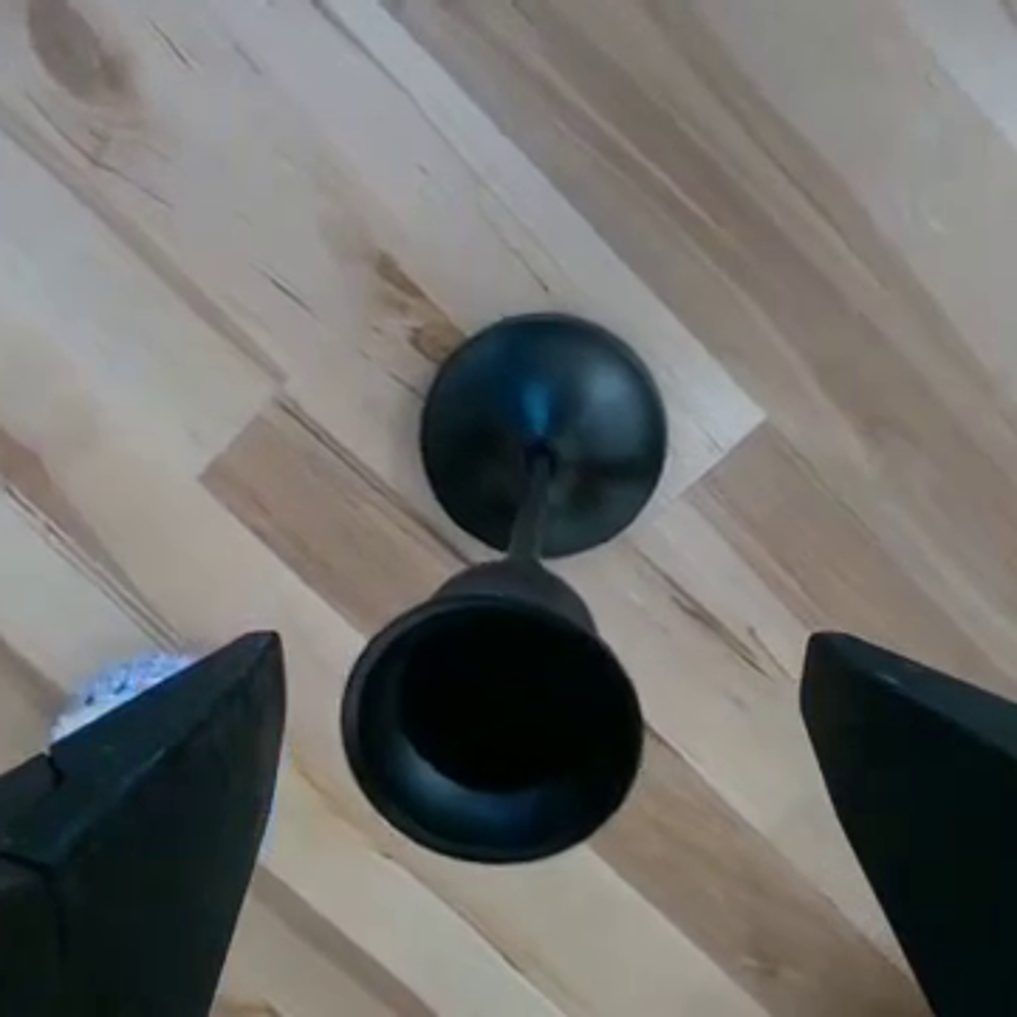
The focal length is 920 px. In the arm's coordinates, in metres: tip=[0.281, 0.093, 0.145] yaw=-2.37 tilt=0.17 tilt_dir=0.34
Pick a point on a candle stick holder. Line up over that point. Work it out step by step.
Candle stick holder: at (492, 704)
Going straight down, the gripper lands at: (563, 669)
Offset right in the image ≈ -0.008 m
Offset up in the image ≈ -0.004 m
Image right, in the arm's axes = (cos(yaw), sin(yaw)) = (cos(-2.37), sin(-2.37)) = (-0.717, -0.697)
Image up, in the arm's axes = (-sin(yaw), cos(yaw)) = (0.697, -0.717)
Move = offset right × image right + offset up × image up = -0.008 × (-0.717, -0.697) + (-0.004) × (0.697, -0.717) = (0.003, 0.008) m
New position = tip + move = (0.281, 0.093) + (0.003, 0.008) = (0.284, 0.101) m
Distance to move = √(0.003² + 0.008²) = 0.009 m
Lined up before moving (within 0.02 m)? 0.009 < 0.02, so yes
